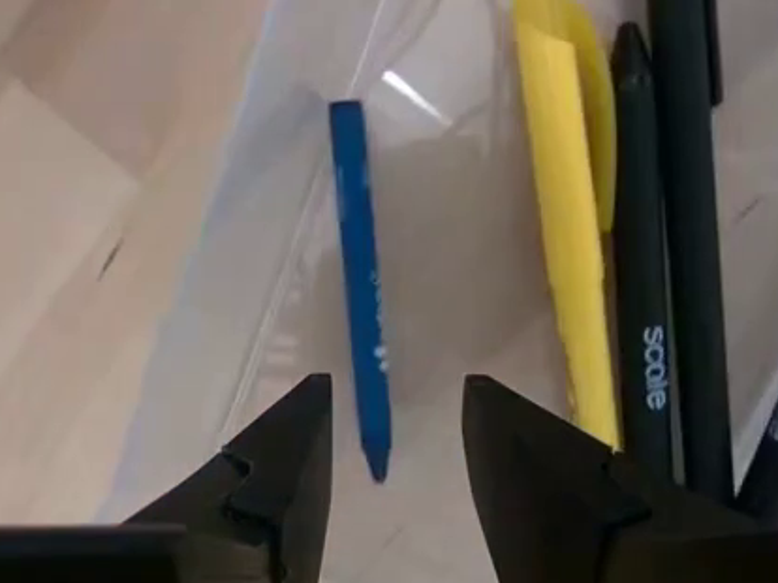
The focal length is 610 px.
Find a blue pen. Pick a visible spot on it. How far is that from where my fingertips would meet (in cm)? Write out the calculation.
Where the fingertips would meet: pixel (405, 396), depth ≈ 10.9 cm
Blue pen: pixel (348, 136), depth ≈ 13.6 cm
Ahead = object depth − fingertip depth = 13.6 − 10.9 = 2.7 cm
Right of the fingertips ≈ -1.0 cm
Down from the fingertips ≈ -5.3 cm
Straight-line distance = √(ahead² + right² + down²) = √(2.7² + (-1.0)² + (-5.3)²) = 6.0 cm
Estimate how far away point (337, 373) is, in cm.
15.1
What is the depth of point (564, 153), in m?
0.125
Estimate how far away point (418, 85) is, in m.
0.139
